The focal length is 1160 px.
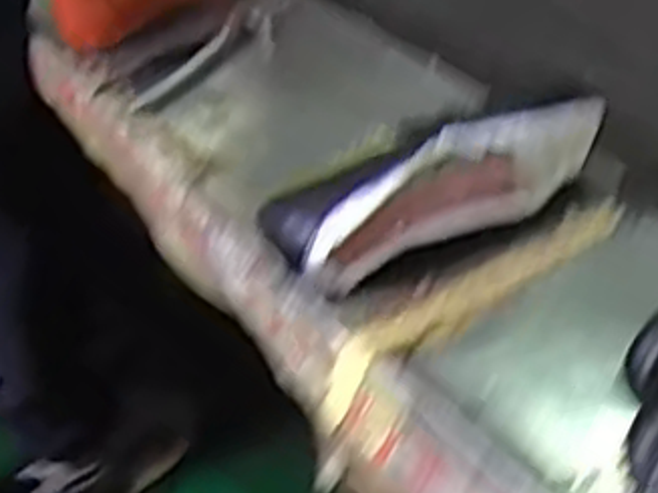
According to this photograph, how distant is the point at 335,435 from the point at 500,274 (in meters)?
0.14

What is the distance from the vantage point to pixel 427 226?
0.70 meters

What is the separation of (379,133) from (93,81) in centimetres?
29.0

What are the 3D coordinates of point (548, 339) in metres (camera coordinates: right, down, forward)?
(0.131, 0.055, 0.688)

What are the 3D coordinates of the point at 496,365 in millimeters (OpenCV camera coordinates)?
(97, 69, 670)

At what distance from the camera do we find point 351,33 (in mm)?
1048

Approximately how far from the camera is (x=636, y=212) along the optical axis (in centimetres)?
73.2

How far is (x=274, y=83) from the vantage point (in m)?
1.00

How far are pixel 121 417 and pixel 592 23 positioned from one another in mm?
748

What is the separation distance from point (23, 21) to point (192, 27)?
15.2 cm

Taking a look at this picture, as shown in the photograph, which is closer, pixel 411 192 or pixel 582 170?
pixel 411 192

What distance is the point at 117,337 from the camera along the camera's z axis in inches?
53.91

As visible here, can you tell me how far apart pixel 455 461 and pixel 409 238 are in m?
0.16

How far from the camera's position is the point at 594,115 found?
72.9 cm

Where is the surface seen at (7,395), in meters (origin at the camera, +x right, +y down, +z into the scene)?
(-0.359, 0.167, 1.316)

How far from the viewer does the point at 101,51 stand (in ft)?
3.22

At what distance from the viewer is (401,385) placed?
2.052ft

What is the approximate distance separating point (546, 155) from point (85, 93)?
1.305ft

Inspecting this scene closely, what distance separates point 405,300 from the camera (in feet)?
2.26
